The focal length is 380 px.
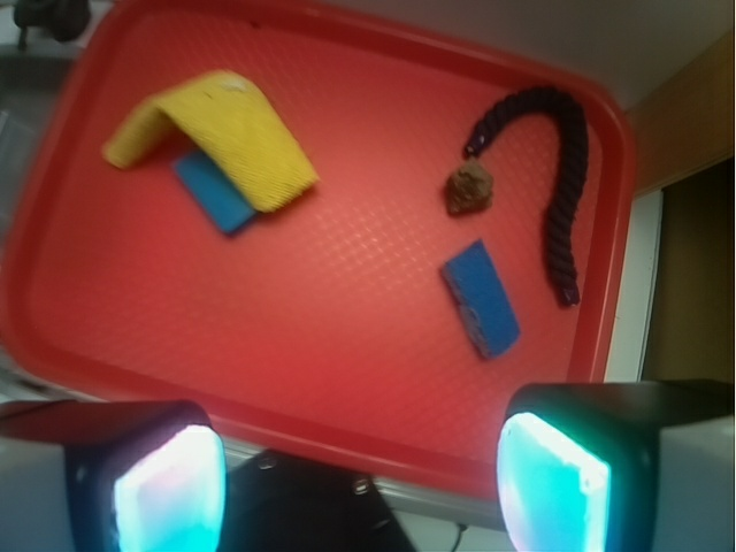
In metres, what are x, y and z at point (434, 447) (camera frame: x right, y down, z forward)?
(0.056, 0.111, 0.250)

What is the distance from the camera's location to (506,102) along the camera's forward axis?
266mm

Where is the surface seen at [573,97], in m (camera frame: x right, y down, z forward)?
(0.165, -0.136, 0.267)

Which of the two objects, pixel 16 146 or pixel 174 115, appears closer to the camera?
pixel 174 115

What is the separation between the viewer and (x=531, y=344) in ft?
0.852

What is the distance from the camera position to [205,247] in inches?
10.11

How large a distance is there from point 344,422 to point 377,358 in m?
0.048

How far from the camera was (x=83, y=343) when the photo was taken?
247mm

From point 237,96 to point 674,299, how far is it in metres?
0.324

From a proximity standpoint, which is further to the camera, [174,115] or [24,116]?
[24,116]

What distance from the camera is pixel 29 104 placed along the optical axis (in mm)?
267

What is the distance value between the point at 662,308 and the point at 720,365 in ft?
0.196

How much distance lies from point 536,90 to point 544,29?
0.040 metres

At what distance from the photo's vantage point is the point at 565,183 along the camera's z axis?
0.262m

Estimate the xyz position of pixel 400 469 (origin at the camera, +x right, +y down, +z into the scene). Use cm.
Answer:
(3.2, 11.9, 23.7)

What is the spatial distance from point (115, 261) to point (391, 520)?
244 millimetres

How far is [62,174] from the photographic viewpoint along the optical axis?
257mm

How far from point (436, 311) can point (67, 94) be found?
307mm

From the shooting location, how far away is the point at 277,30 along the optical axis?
10.83 inches

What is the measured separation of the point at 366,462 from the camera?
0.236 metres
